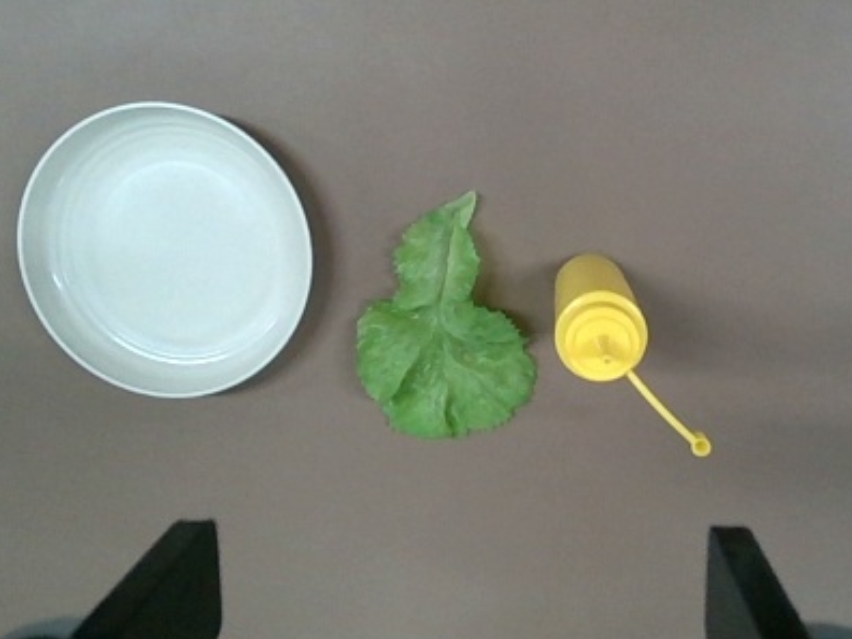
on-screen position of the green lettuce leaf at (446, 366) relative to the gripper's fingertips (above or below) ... above
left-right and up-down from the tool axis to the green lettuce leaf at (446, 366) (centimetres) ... left by 3.9; down by 7.1
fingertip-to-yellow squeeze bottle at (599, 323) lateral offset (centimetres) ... right by 5.0
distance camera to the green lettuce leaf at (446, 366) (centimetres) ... 56.5
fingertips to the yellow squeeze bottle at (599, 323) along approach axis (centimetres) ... 25.2
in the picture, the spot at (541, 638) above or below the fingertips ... below
